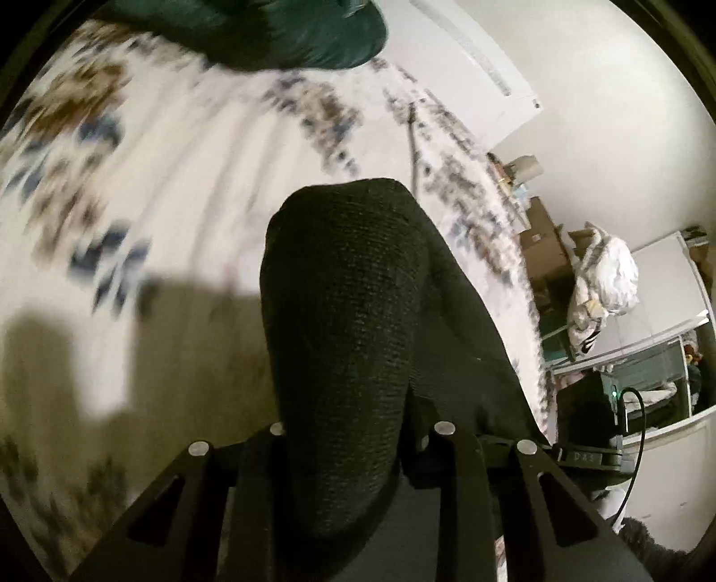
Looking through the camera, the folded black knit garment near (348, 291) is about 6.7 cm away.
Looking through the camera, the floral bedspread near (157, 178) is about 15.3 cm away.
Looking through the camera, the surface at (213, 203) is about 18.3 cm away.
